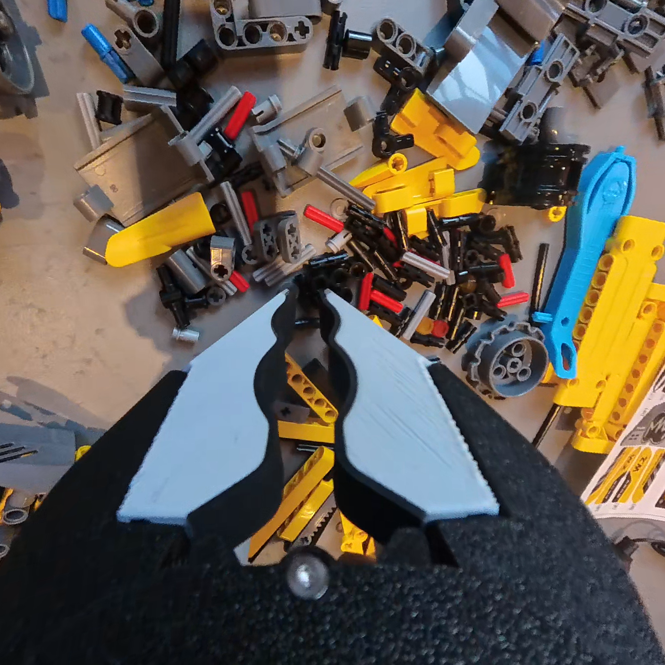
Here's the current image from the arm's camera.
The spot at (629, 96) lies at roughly 7 inches from the camera.
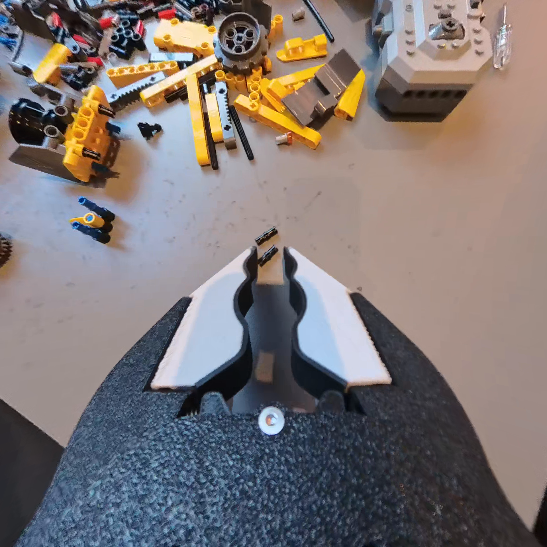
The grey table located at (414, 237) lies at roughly 6 inches from the camera.
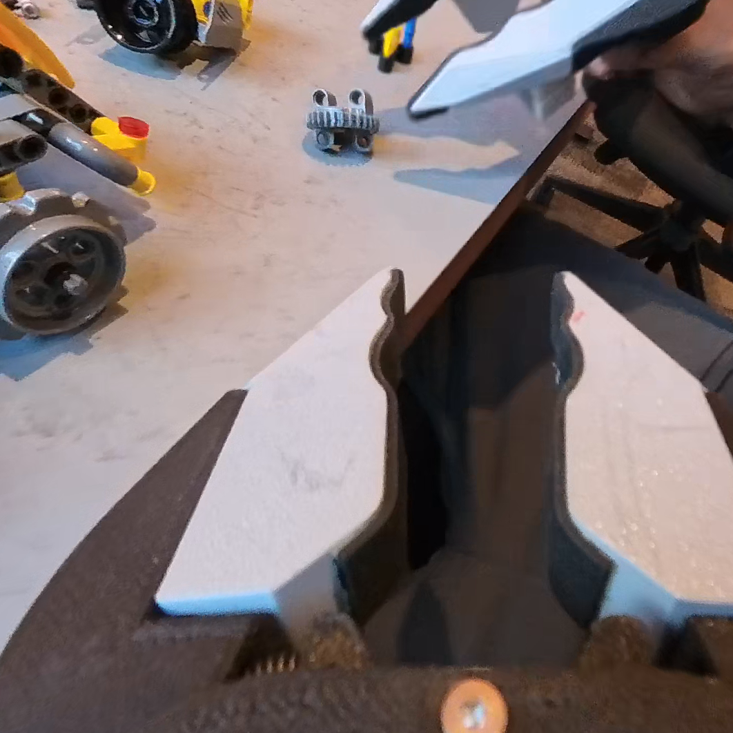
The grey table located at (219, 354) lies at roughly 7 inches from the camera.
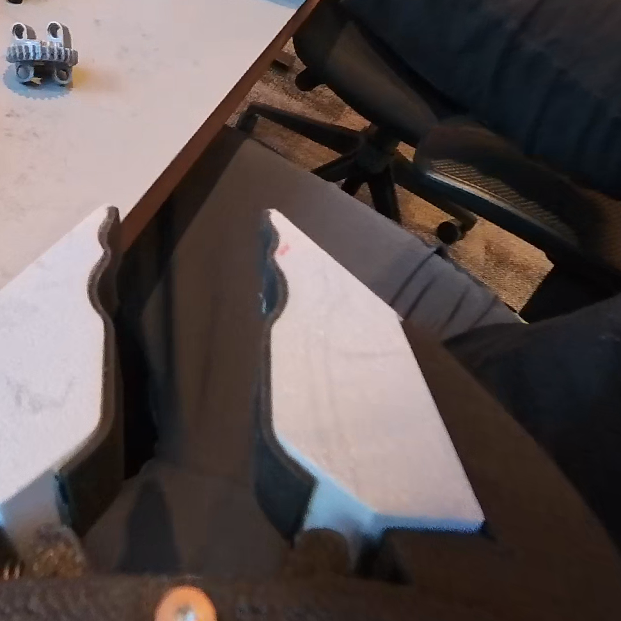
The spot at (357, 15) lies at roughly 14 inches from the camera.
